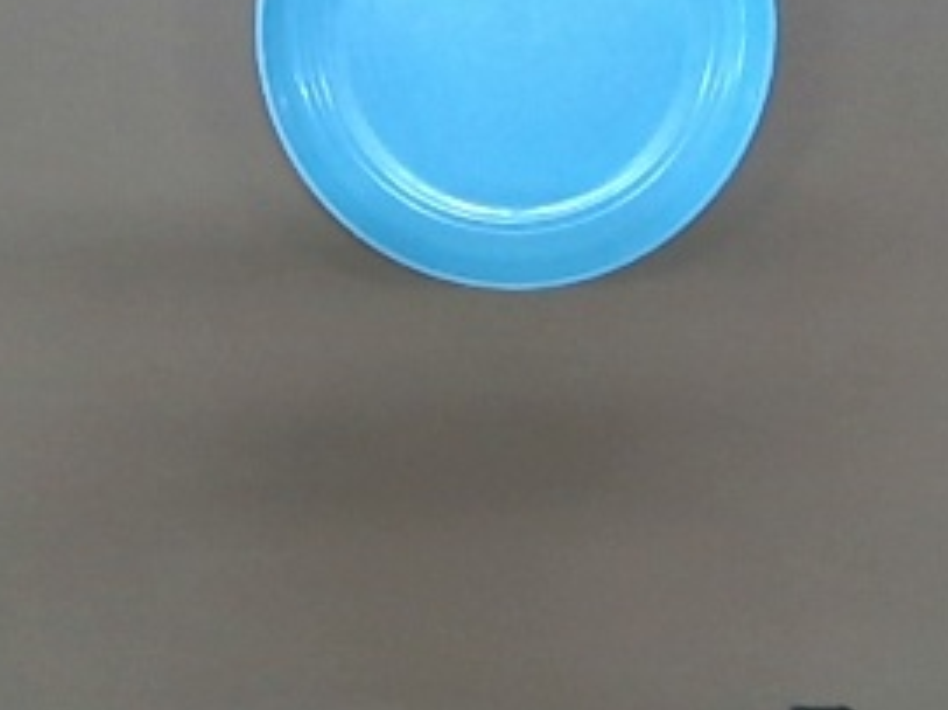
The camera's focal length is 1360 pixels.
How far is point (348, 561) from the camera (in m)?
0.581
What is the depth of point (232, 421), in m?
0.568
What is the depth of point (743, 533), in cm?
58.1
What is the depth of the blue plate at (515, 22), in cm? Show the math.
Real size ~ 19.7 cm
Edge pixels: (257, 27), (774, 27)
Apparent size = 774 - 257 = 517 px
Depth = focal length * real size / apparent size = 1360 * 19.7 / 517 = 51.8 cm
